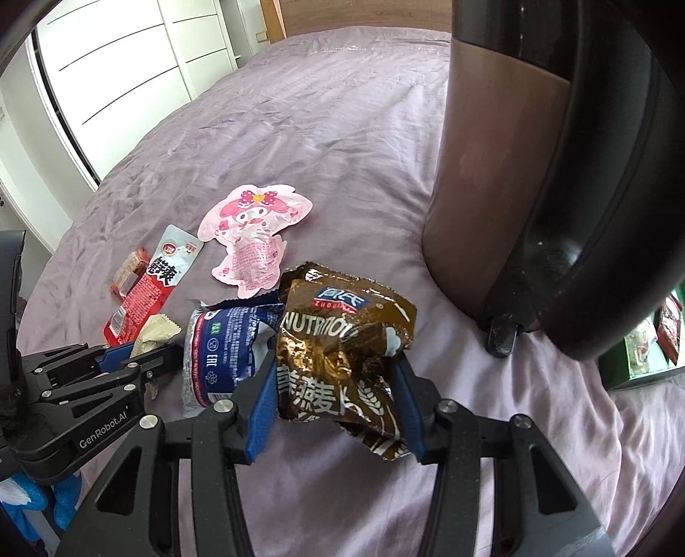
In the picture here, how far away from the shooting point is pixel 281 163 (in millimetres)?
257

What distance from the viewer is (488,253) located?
0.125 m

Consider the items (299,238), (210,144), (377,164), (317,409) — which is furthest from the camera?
(210,144)

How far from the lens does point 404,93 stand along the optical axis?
1.163 feet

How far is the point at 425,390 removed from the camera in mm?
86

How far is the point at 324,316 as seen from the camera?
0.104 meters

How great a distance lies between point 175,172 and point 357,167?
270 mm

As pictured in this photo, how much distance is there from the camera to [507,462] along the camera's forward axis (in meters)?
0.052

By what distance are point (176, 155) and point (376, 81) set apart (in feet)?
1.306

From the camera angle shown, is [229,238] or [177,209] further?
[177,209]

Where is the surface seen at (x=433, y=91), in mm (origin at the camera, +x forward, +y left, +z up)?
(363, -184, 363)

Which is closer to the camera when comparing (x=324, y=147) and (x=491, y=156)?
(x=491, y=156)

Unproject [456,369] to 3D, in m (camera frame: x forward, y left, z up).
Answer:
(0.133, -0.069, -0.047)

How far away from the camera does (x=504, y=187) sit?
9.4 cm

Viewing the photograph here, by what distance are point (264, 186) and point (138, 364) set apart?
0.196m

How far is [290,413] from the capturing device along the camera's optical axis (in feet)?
0.330

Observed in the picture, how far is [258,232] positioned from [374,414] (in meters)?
0.170
